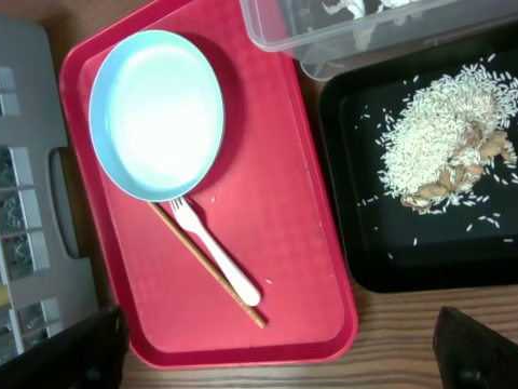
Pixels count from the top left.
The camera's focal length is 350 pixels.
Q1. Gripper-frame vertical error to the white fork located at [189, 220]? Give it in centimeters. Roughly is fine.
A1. The gripper should go 12 cm down.

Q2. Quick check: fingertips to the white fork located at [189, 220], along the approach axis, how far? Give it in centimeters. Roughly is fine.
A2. It's 27 cm.

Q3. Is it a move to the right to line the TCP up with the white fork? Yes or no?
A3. No

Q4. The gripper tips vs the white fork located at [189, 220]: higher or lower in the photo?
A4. In the photo, the gripper tips appear lower than the white fork located at [189, 220].

